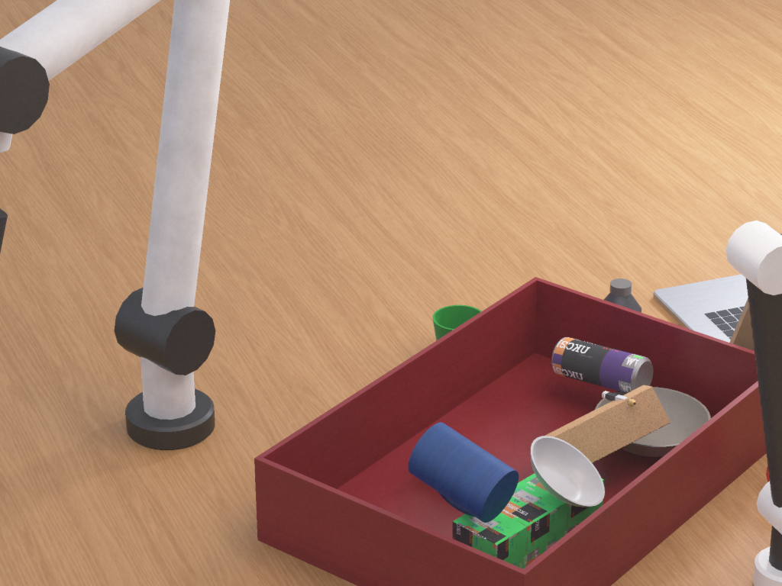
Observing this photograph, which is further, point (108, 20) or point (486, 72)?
point (486, 72)

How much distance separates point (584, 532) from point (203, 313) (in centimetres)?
62.1

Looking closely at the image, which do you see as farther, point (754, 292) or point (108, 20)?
point (108, 20)

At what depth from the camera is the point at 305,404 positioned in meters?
3.020

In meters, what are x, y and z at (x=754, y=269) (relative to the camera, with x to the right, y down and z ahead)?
(0.391, -0.025, 2.370)

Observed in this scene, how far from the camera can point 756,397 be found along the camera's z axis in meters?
2.823

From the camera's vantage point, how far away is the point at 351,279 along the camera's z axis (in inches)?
131.70

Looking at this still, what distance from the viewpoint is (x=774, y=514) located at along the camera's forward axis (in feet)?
8.436

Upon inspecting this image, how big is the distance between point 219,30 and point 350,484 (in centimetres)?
60.4

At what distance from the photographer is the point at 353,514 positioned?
2.598 metres

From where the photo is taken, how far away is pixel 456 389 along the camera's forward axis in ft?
9.814

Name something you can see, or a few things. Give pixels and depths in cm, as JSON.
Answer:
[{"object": "mug", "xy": [463, 472], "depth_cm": 256.4}, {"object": "box", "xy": [615, 424], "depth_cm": 278.7}]

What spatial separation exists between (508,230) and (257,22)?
1.026 m

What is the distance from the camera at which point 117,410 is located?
9.866 ft

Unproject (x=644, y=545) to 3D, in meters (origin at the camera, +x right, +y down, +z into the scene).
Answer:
(0.310, 0.309, 2.684)

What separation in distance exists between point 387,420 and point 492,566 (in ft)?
1.422

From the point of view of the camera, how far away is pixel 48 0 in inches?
174.23

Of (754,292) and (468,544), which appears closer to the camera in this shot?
(754,292)
